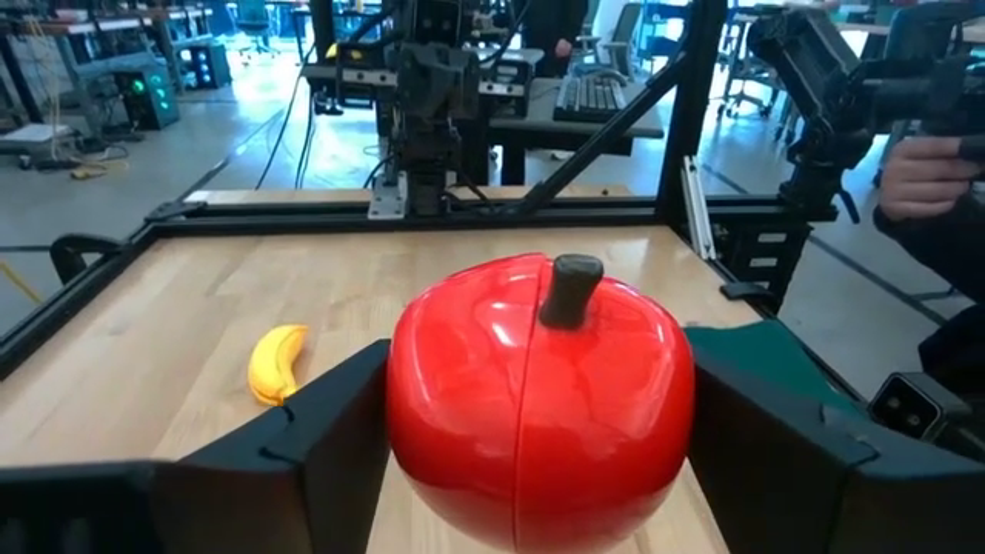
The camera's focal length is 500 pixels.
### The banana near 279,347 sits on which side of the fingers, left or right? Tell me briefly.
Left, as far as I can tell.

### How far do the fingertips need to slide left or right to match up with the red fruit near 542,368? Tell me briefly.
It comes to 0.003 m to the left.

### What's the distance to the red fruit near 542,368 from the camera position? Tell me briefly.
Roughly 0.077 m.

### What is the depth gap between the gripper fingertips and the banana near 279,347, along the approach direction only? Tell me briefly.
Still 0.285 m.

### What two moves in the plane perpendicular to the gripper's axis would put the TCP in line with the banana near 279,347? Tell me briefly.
It's 0.198 m to the left and 0.143 m down.

